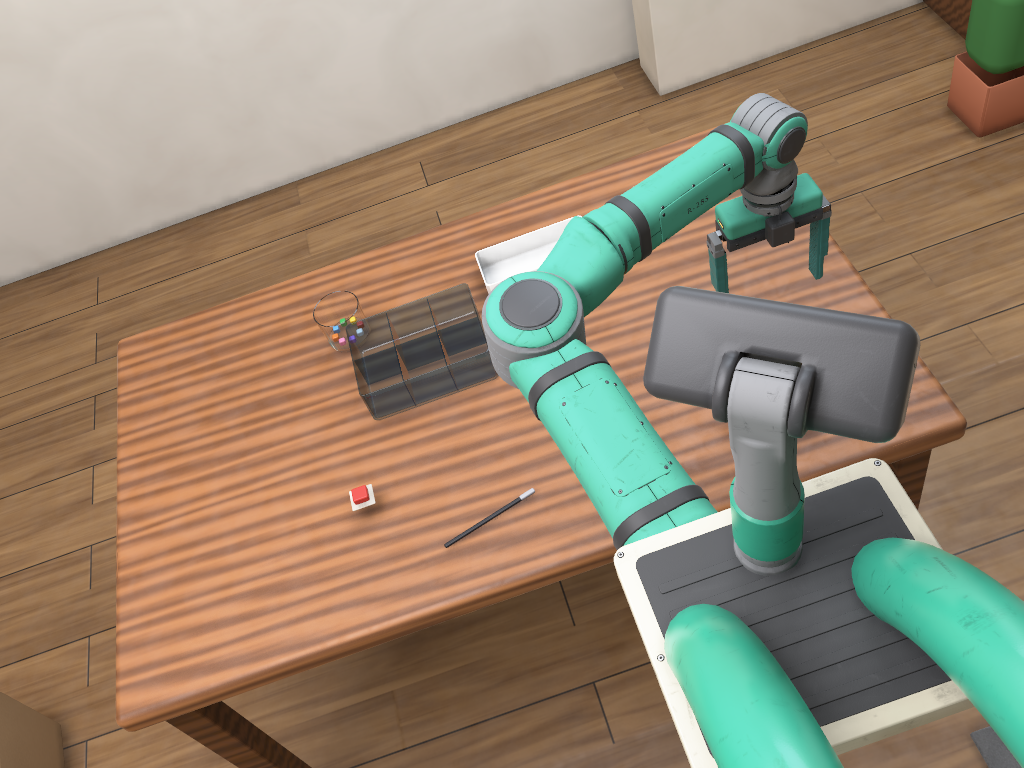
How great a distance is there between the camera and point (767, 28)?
318.2 centimetres

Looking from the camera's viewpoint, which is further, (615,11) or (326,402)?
(615,11)

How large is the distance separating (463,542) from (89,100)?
2.264m

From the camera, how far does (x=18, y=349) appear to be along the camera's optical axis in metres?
3.221

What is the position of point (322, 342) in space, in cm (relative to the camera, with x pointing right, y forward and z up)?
(-37.0, 186.8, 8.1)

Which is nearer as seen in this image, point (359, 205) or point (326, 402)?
point (326, 402)

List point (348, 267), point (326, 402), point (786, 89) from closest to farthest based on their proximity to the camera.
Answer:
point (326, 402)
point (348, 267)
point (786, 89)

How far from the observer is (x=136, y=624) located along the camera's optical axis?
1574mm

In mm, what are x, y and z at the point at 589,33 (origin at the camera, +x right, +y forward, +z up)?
(268, 3308, 1211)

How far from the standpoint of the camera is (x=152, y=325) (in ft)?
10.319

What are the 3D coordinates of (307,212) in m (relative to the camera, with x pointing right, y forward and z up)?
(-0.709, 3.320, 0.594)

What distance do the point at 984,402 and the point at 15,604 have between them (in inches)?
100.78

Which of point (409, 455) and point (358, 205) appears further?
point (358, 205)

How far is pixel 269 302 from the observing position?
1.970 m

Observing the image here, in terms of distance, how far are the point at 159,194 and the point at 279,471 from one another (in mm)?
2005

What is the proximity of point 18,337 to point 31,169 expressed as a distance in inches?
22.32

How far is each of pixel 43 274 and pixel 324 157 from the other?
1.097 meters

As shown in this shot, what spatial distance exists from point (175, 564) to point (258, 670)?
0.272 meters

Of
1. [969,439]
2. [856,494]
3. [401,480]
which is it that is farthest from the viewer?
[969,439]

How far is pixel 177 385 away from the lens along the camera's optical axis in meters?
1.884

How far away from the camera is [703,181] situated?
3.538ft

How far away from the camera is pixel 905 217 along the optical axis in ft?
8.912

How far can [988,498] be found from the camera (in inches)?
85.40
